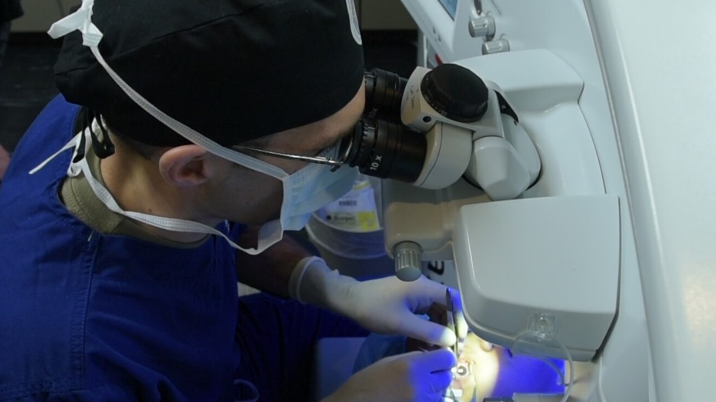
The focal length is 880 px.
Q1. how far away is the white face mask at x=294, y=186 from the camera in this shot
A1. 73.6 centimeters.

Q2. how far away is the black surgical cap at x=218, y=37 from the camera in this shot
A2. 63.0 centimeters.

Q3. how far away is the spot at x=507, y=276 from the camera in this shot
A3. 60.9 centimeters.

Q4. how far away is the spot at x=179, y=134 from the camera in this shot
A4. 67.7 centimeters.

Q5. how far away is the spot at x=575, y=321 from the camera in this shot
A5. 59.7 centimeters.

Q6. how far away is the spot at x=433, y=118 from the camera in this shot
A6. 64.2 centimeters.

